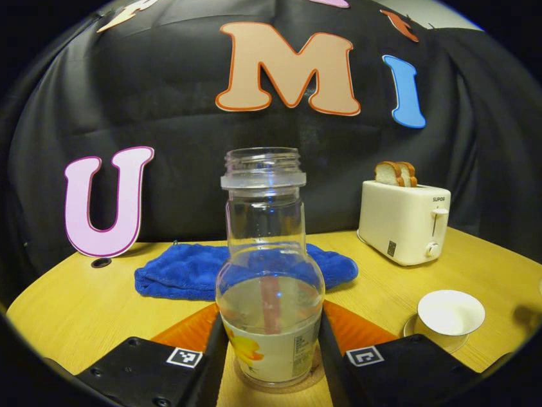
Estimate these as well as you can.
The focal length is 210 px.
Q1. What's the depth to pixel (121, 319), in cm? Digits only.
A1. 17.3

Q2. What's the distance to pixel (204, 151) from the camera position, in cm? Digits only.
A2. 42.9

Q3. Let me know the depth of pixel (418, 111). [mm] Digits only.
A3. 472

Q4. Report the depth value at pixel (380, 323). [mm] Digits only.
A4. 176

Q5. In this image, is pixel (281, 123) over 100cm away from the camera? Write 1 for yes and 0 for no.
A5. 0

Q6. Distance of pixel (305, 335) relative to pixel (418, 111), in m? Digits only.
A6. 0.726

